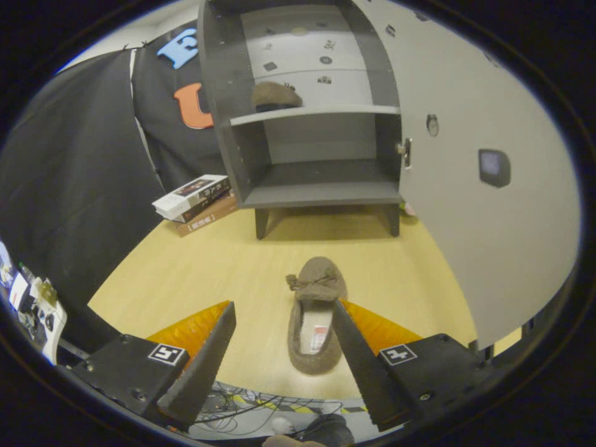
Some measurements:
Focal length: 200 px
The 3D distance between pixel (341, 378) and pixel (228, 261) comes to 367 millimeters.
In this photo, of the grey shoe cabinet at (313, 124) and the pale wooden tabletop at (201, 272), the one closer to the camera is the pale wooden tabletop.
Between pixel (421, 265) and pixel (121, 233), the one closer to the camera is pixel (421, 265).
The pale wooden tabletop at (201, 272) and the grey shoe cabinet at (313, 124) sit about 557 millimeters from each other.
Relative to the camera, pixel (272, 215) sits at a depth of 632 millimeters.
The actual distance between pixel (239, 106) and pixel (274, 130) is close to 199 millimeters.
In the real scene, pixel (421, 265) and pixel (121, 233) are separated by 1192 millimeters, point to point.
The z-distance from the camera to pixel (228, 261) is 446 millimeters.
